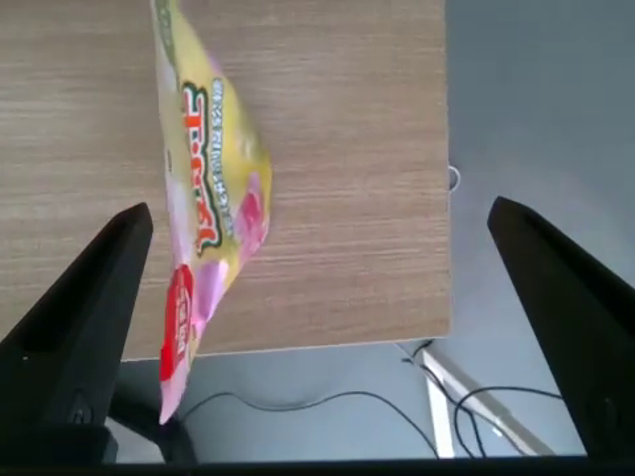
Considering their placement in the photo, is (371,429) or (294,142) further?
(371,429)

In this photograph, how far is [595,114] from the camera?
1.145 metres

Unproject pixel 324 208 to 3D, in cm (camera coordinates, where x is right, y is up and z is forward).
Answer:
(0.5, 2.4, 35.3)

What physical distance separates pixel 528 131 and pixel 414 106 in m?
0.915

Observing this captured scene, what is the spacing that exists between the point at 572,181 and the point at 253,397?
1.006 meters

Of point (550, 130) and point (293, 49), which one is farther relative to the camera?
point (550, 130)

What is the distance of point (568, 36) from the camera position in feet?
3.677

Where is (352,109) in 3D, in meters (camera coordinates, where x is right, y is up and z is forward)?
(0.027, 0.104, 0.350)

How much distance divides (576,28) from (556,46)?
6.7 cm

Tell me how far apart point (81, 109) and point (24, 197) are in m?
0.082

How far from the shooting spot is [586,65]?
1.131m

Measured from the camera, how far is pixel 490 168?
44.70 inches

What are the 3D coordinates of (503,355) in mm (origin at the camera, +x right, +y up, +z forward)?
(495, -315, 1199)

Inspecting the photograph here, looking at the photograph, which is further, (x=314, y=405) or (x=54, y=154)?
(x=314, y=405)

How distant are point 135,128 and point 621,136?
4.093 ft

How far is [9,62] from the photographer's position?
0.306m

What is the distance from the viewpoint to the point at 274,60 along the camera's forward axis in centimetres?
33.8

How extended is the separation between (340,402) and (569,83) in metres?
1.016

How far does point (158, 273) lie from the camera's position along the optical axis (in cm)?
33.2

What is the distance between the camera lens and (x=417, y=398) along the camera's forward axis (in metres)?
1.206

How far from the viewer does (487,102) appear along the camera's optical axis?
1116 mm
